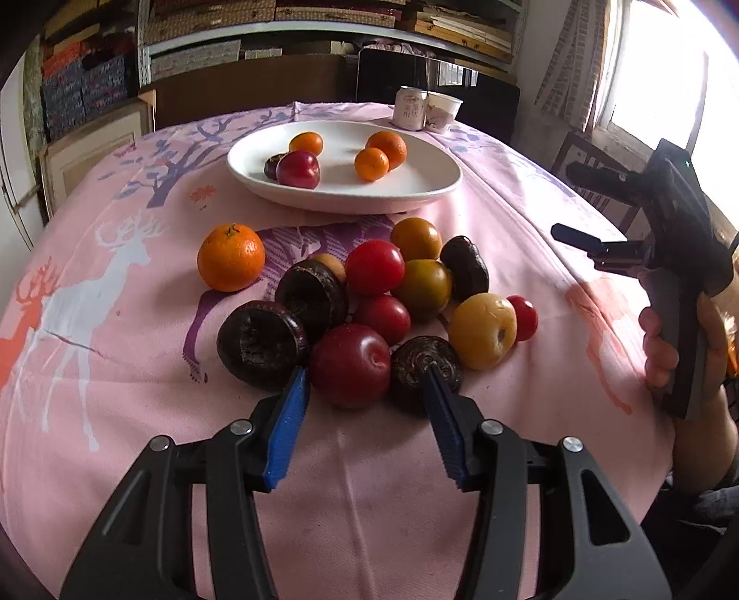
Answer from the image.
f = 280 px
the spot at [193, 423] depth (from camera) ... 115 millimeters
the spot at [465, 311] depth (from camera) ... 144 millimeters
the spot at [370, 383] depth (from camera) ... 117 millimeters
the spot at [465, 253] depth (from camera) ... 163 millimeters
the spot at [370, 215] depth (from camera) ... 249 millimeters
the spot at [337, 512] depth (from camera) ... 99 millimeters
